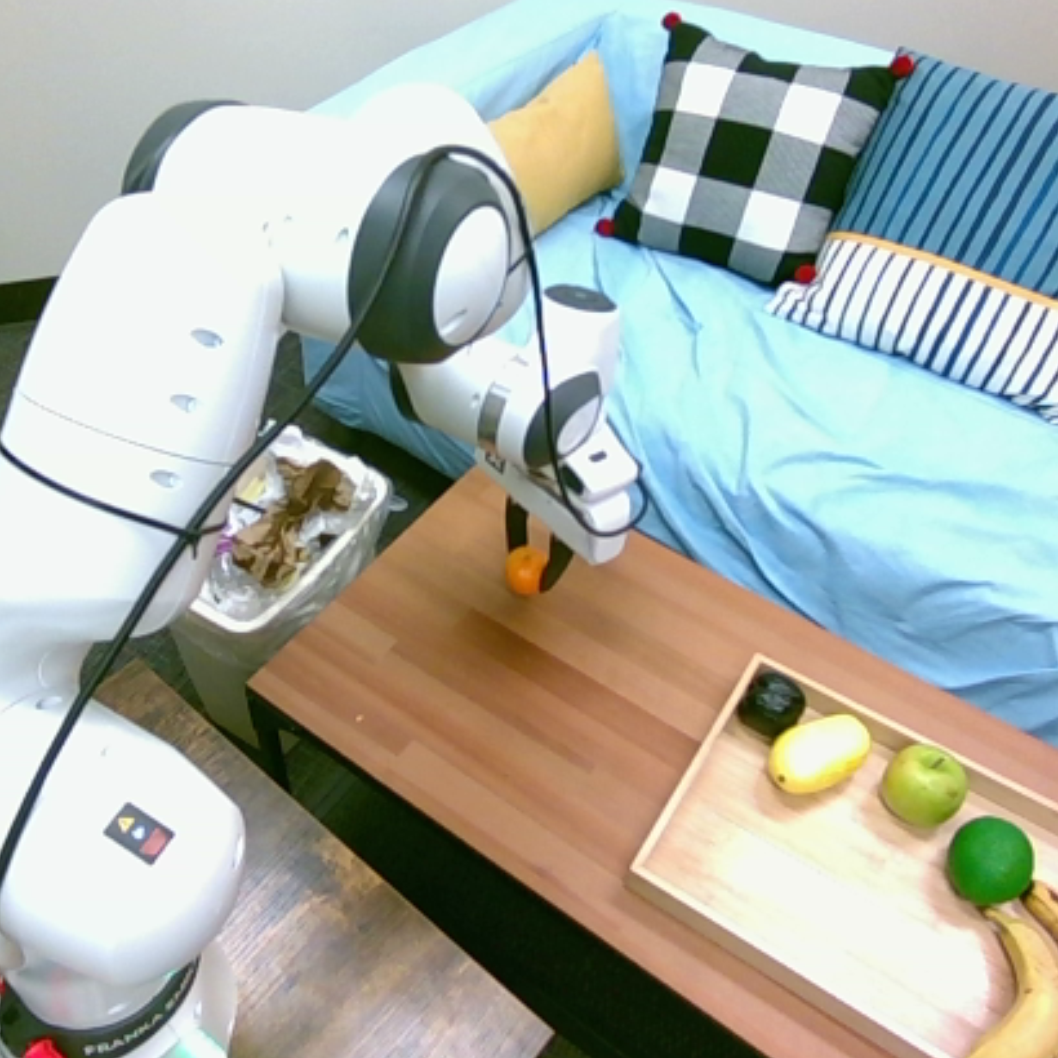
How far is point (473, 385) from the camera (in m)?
0.881
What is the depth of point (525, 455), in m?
0.880
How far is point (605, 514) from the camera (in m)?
0.975
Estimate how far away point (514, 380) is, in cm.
86.9
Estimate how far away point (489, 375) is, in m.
0.878
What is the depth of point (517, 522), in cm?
111.3
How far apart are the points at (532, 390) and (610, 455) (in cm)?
15.8
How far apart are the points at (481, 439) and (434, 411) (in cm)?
4.9
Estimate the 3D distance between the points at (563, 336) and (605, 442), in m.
0.145
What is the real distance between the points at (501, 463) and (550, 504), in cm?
8.3
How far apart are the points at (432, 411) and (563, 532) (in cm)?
21.3
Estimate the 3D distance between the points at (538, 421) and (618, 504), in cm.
17.0
